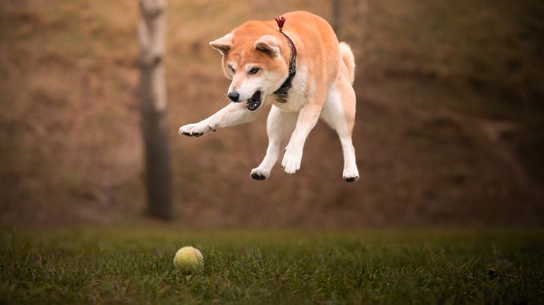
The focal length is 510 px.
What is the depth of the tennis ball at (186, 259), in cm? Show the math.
Endpoints: (173, 260), (204, 260)
Actual span ≈ 21.8 cm
Span in pixels = 204 - 173 = 31 px
Distance = focal length × actual span / span in pixels = 510 × 21.8 / 31 = 358.6 cm
